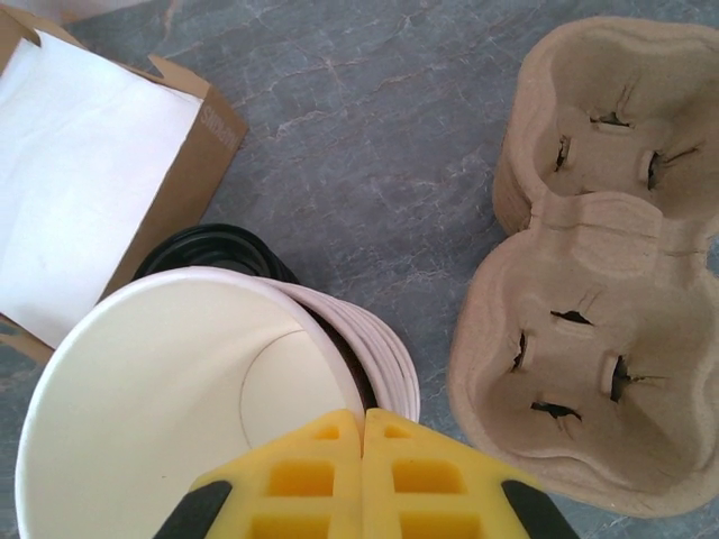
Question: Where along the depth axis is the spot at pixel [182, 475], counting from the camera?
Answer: 13.9 cm

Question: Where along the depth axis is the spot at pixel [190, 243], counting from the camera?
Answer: 25.4 cm

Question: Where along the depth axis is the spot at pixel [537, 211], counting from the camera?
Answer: 19.4 cm

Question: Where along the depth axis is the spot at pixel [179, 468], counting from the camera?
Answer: 13.9 cm

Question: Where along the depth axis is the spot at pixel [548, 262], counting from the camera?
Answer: 19.8 cm

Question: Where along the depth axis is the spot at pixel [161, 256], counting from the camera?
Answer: 25.2 cm

